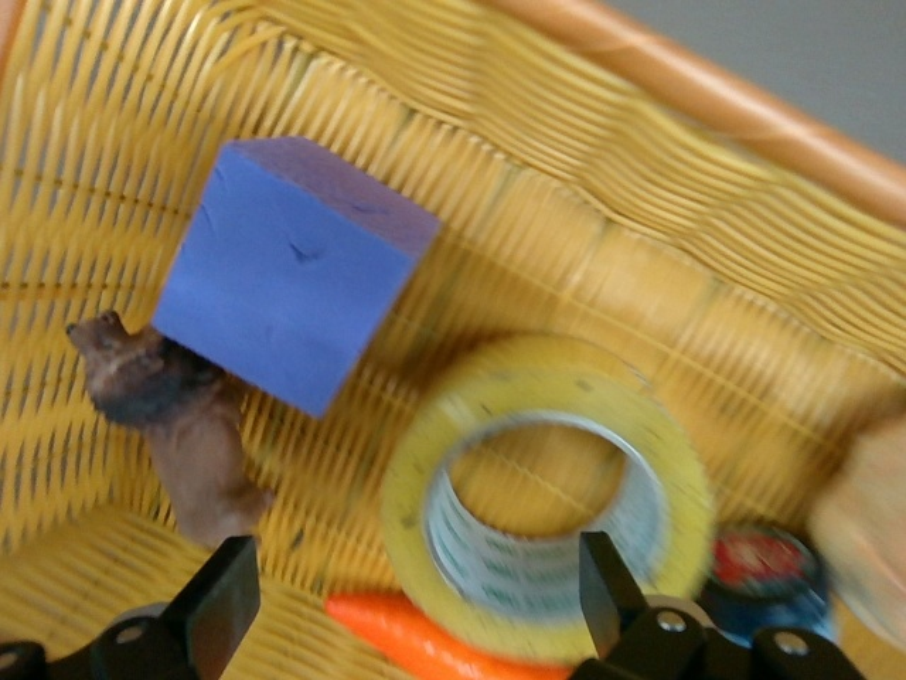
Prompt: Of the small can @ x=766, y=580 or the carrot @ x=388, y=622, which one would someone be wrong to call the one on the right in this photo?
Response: The carrot

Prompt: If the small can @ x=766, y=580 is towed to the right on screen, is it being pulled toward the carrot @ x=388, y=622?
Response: No

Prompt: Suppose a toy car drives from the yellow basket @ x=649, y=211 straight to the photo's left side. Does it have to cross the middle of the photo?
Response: Yes

